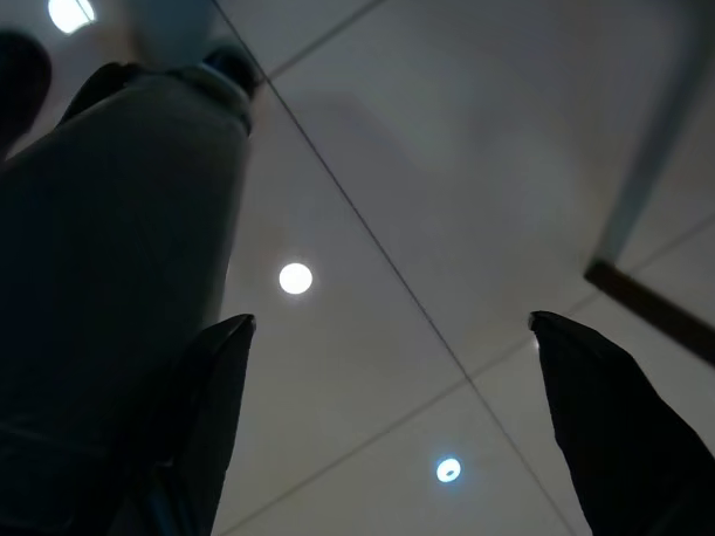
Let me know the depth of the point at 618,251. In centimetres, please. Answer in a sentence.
Measured from the camera, the point at 618,251 is 71.5 centimetres away.
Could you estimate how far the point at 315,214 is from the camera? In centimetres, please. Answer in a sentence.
Along the camera's viewing axis, the point at 315,214 is 62.0 centimetres out.
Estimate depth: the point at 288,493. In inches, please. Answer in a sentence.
The point at 288,493 has a depth from the camera of 31.7 inches.
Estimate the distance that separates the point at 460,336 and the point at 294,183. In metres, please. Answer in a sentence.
The segment joining the point at 460,336 and the point at 294,183 has a length of 0.346 metres.
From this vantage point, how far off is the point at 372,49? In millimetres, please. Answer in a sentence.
From where the picture was taken, the point at 372,49 is about 554 millimetres away.
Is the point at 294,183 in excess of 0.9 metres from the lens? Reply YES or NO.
NO
